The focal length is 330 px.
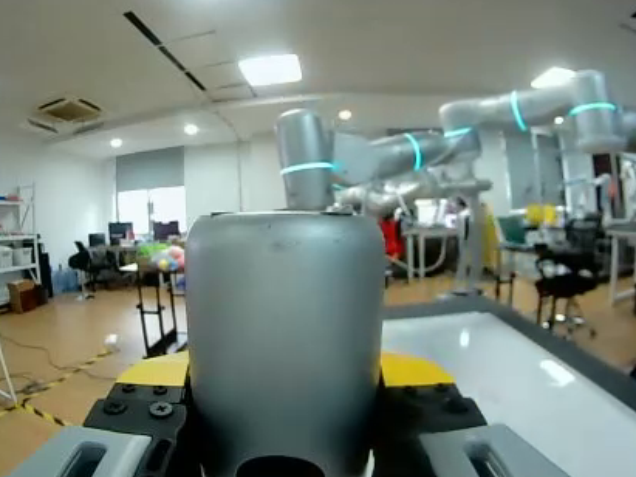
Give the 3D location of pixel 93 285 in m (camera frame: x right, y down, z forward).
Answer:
(-3.662, 0.854, 4.461)

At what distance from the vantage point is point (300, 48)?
2.745m

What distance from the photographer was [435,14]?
2.172 metres

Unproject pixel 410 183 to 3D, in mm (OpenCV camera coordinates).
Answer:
(502, -288, 1698)

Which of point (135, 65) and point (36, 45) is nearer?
point (36, 45)

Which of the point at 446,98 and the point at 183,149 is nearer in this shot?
the point at 446,98

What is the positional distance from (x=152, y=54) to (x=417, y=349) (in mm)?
3113

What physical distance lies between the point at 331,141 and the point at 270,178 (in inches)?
175.03

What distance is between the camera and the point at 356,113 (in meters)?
4.519

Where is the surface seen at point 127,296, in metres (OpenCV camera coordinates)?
(-2.740, 0.896, 4.152)

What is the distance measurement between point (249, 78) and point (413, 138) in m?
3.055

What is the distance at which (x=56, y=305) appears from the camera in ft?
10.786

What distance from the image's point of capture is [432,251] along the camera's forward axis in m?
4.621

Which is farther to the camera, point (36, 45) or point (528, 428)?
point (36, 45)

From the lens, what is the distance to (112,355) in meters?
2.135

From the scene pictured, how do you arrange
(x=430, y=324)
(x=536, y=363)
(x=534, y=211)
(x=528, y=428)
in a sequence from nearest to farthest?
(x=528, y=428)
(x=536, y=363)
(x=430, y=324)
(x=534, y=211)

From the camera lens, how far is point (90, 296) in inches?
158.21

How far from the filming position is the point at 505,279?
238.5 centimetres

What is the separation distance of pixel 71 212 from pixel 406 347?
5.660 m

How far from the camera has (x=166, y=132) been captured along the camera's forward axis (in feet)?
14.487

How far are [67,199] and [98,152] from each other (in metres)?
0.991

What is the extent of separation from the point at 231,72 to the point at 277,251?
3603 mm

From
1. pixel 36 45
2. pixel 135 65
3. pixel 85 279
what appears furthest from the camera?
pixel 85 279
